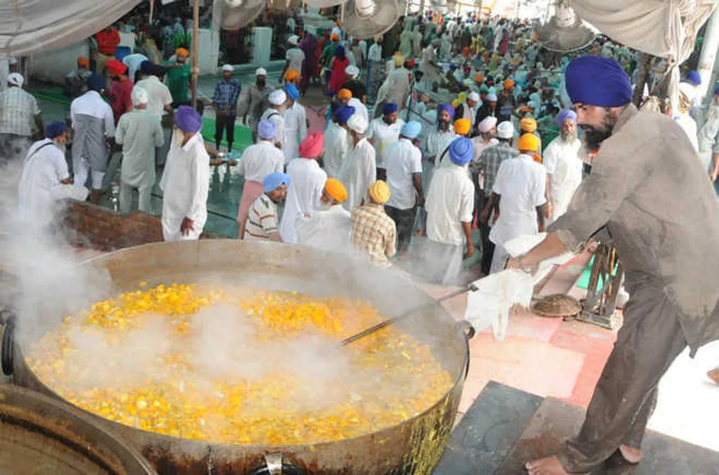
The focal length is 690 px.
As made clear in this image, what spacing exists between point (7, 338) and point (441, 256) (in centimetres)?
548

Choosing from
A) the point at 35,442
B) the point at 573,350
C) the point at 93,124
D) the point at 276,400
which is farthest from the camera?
the point at 93,124

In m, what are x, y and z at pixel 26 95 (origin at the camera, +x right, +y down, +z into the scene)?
(-4.66, -2.00, 9.66)

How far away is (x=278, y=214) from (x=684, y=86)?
6.59 meters

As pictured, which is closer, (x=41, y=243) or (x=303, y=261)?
(x=303, y=261)

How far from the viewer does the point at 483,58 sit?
81.7 ft

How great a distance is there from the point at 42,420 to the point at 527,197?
5884 mm

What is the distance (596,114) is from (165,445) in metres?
2.49

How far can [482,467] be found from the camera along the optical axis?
386cm

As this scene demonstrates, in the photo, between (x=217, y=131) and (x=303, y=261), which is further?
(x=217, y=131)

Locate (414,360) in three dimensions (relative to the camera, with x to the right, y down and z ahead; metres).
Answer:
(0.33, 0.75, 4.18)

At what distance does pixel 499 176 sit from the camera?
770 centimetres

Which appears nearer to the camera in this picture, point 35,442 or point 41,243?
point 35,442

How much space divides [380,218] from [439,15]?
32.9 meters

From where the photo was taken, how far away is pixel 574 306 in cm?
673

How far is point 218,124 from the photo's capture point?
1216 cm

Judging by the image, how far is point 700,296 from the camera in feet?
10.7

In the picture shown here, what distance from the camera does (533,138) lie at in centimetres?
739

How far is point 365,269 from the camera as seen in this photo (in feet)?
15.2

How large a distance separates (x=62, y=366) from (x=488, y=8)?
50660mm

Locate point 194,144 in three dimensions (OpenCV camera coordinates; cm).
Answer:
(-163, -92, 679)

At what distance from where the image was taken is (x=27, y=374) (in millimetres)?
2973

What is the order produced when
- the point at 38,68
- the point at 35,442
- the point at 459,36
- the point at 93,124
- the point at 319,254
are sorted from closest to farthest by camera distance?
the point at 35,442, the point at 319,254, the point at 93,124, the point at 38,68, the point at 459,36
